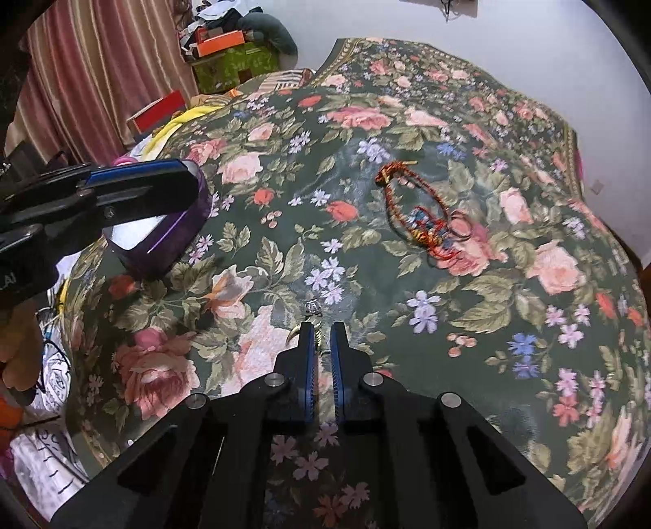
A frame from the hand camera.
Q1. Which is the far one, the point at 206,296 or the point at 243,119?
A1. The point at 243,119 is more distant.

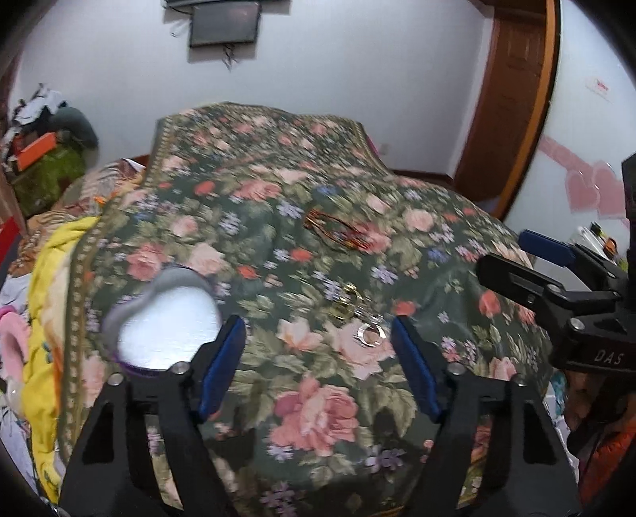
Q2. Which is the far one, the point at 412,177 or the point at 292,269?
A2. The point at 412,177 is more distant.

